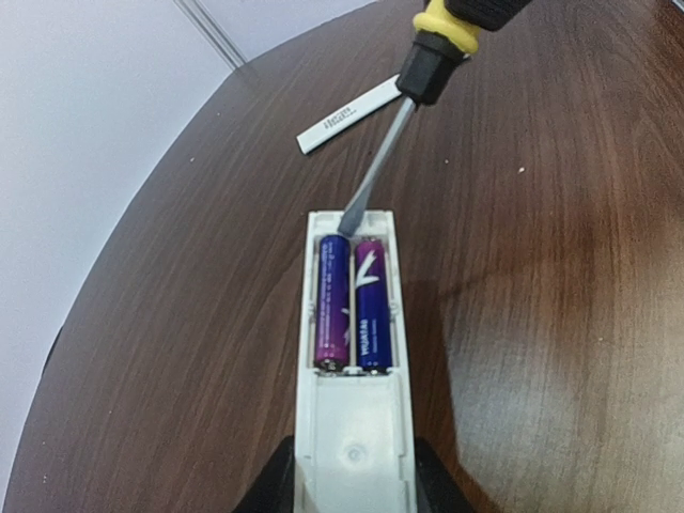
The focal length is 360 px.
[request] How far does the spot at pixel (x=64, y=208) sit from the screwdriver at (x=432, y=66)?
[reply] 579 mm.
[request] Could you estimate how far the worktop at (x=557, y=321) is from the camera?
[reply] 111 mm.
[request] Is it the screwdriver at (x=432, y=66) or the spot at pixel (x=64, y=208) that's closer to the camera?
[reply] The screwdriver at (x=432, y=66).
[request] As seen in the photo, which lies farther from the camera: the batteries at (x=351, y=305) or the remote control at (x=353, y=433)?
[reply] The batteries.
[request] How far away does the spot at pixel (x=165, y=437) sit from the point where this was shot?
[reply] 176 mm.
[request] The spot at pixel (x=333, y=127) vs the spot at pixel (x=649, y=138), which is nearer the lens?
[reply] The spot at pixel (x=649, y=138).
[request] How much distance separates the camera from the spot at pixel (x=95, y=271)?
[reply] 425 mm.
